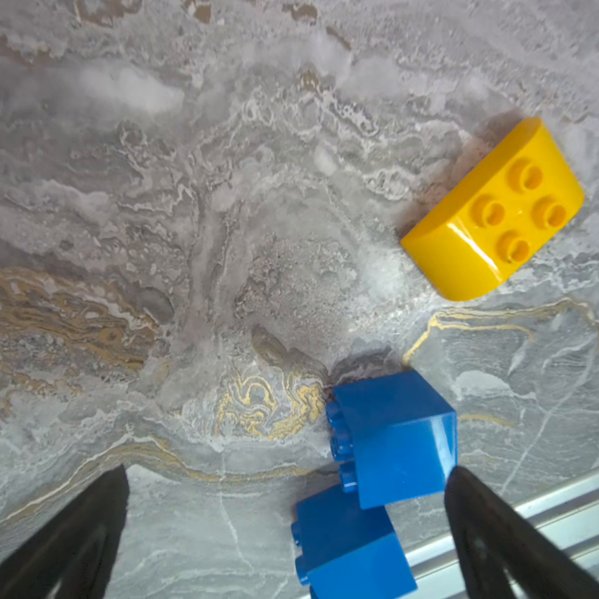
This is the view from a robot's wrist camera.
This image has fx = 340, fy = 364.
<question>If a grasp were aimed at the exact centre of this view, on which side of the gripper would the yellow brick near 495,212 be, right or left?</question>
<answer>Right.</answer>
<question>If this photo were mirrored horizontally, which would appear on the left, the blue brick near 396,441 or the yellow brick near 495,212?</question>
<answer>The yellow brick.</answer>
